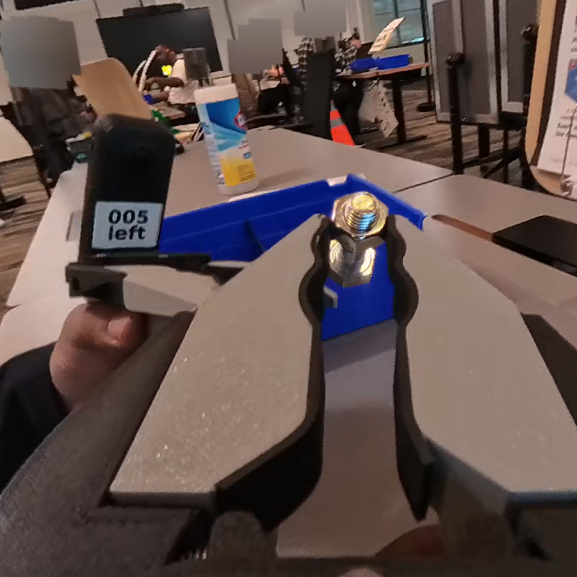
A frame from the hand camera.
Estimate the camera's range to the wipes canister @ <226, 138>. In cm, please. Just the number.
99.1
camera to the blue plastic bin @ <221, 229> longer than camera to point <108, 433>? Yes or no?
Yes
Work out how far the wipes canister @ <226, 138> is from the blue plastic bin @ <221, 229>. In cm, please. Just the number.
46.0
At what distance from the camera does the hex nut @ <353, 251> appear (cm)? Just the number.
14.8
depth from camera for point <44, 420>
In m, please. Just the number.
0.322
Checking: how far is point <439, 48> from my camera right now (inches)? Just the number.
45.2
